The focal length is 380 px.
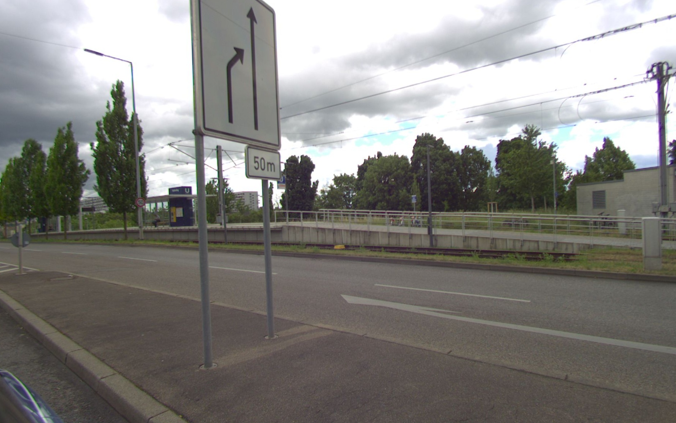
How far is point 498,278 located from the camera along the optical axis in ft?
28.3

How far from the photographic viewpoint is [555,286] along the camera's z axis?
25.0ft

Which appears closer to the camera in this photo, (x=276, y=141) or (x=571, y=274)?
(x=276, y=141)

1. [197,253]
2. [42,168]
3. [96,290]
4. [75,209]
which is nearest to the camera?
[96,290]

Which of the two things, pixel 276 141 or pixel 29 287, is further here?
pixel 29 287

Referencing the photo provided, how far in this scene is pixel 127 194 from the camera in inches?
997

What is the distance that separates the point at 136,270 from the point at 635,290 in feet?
40.4

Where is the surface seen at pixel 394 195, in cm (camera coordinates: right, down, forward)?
(648, -175, 4326)

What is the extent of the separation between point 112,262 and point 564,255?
53.4 feet

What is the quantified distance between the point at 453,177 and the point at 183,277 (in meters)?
37.5

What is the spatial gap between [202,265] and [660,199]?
26.9 metres

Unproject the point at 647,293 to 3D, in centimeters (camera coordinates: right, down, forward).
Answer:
(555, 143, 686)

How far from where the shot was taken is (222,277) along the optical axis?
9.73m

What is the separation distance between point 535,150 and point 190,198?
95.7ft

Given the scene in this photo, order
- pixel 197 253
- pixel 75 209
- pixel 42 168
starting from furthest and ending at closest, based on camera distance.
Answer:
1. pixel 42 168
2. pixel 75 209
3. pixel 197 253

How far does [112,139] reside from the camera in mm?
25147

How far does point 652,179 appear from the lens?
24.1 metres

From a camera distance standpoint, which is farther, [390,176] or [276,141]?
[390,176]

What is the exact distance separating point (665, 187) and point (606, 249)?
9.10 metres

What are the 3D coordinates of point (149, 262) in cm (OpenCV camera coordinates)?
(-675, 177, 1355)

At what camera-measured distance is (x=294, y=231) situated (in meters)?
23.5

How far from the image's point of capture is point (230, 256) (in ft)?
50.2

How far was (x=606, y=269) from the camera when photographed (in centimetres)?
872
